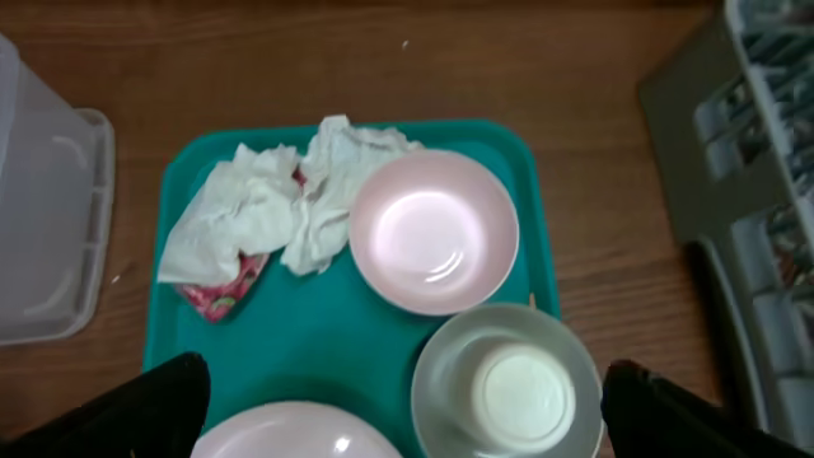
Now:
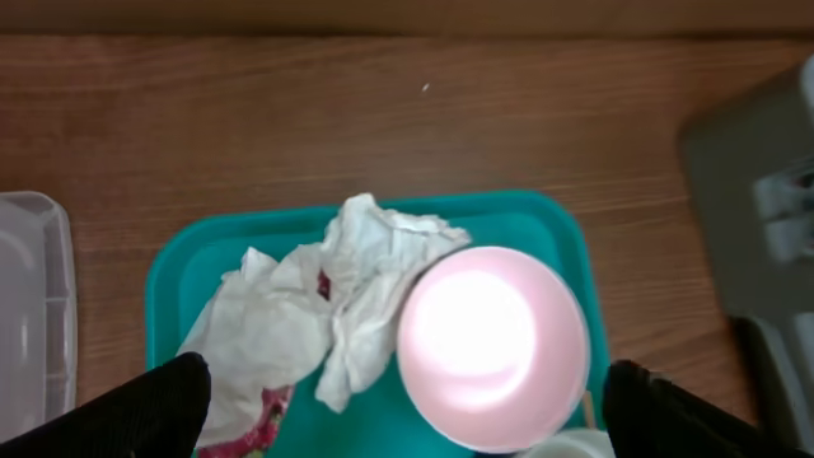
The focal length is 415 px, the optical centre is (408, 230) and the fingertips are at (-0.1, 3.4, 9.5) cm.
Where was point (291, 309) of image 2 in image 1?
[268, 191]
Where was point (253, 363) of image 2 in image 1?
[235, 231]
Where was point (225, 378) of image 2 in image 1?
[211, 240]
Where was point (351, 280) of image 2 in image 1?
[320, 176]
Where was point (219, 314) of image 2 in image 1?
[211, 190]
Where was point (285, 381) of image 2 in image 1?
[260, 249]
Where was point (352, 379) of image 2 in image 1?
[314, 252]
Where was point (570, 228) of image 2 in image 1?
[523, 153]
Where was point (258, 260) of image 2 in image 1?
[247, 153]
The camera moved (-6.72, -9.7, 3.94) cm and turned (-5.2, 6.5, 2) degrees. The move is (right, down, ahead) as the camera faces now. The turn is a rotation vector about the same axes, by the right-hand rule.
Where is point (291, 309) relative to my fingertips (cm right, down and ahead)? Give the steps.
Match in image 1: (268, 191)
Lens distortion: small
With the camera's turn undone = (268, 191) rotated by (5.2, -6.5, -2) degrees = (209, 156)
Shift in y = 156 − 309 = -153 px
Pixels from centre = 156 − 230 = -74 px
Depth = (focal length × move down − pixels from centre × move ahead) ÷ shift = (415 × (-9.7) − (-74) × 3.94) ÷ (-153) = (-4025.5 − (-291.56)) ÷ (-153) = -3733.94 ÷ (-153) = 24.4 cm
Right of the camera = (x − centre x) × depth ÷ focal length = (291 − 408) × 24.4 ÷ 415 = -6.9 cm
Down from the camera = (y − centre y) × depth ÷ focal length = (309 − 230) × 24.4 ÷ 415 = 4.6 cm
Offset = (right, down, depth) − fingertips = (-6.9, 4.6, 24.4) − (-0.1, 3.4, 9.5) = (-6.8, 1.2, 14.9) cm
Between the fingers? no
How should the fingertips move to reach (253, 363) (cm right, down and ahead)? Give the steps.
Match in image 1: (235, 231)
Lens distortion: small
With the camera's turn undone = (235, 231) rotated by (5.2, -6.5, -2) degrees = (175, 199)
Shift in y = 199 − 363 = -164 px
Pixels from centre = 199 − 230 = -31 px
Depth = (focal length × move down − pixels from centre × move ahead) ÷ shift = (415 × (-9.7) − (-31) × 3.94) ÷ (-164) = (-4025.5 − (-122.14)) ÷ (-164) = -3903.36 ÷ (-164) = 23.8 cm
Right of the camera = (x − centre x) × depth ÷ focal length = (253 − 408) × 23.8 ÷ 415 = -8.9 cm
Down from the camera = (y − centre y) × depth ÷ focal length = (363 − 230) × 23.8 ÷ 415 = 7.6 cm
Offset = (right, down, depth) − fingertips = (-8.9, 7.6, 23.8) − (-0.1, 3.4, 9.5) = (-8.8, 4.2, 14.3) cm
Between the fingers? no
